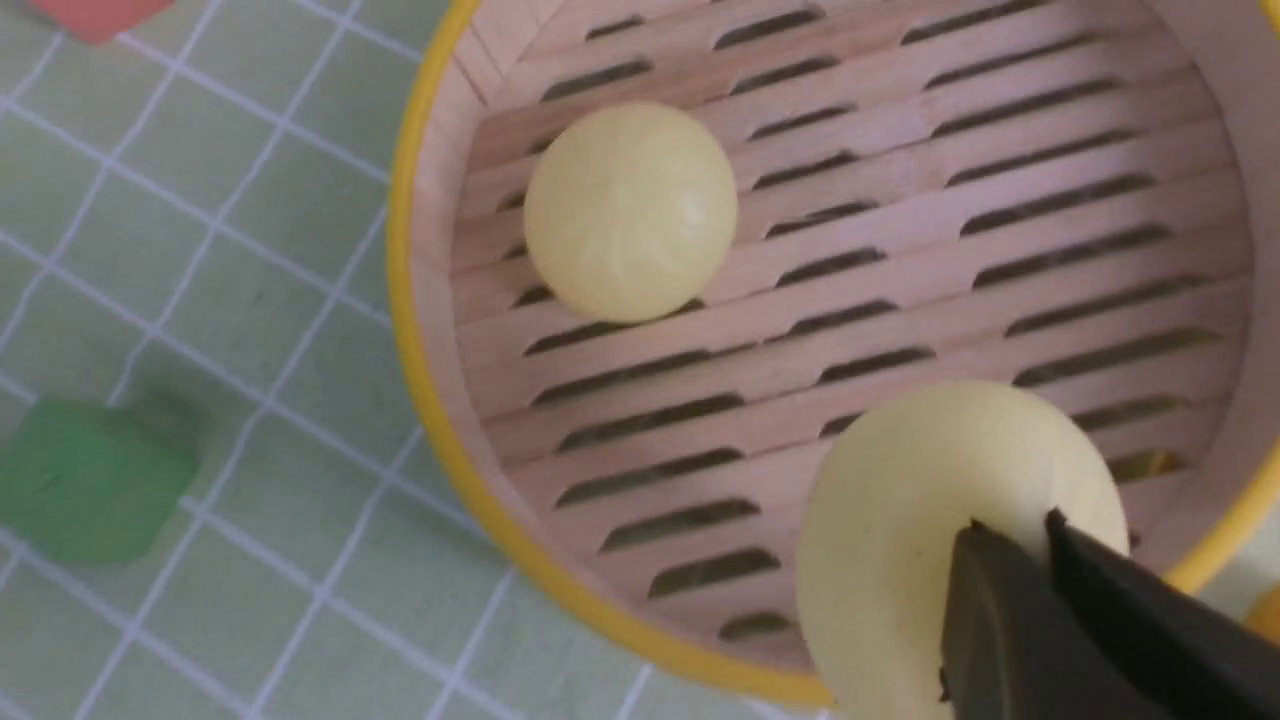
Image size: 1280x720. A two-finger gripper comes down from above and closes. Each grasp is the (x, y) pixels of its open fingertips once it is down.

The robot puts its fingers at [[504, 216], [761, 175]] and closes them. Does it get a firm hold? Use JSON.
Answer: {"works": true}

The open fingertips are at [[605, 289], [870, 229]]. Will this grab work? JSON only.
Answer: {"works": false, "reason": "finger_hits_object"}

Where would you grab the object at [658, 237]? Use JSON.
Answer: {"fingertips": [[504, 284], [769, 170]]}

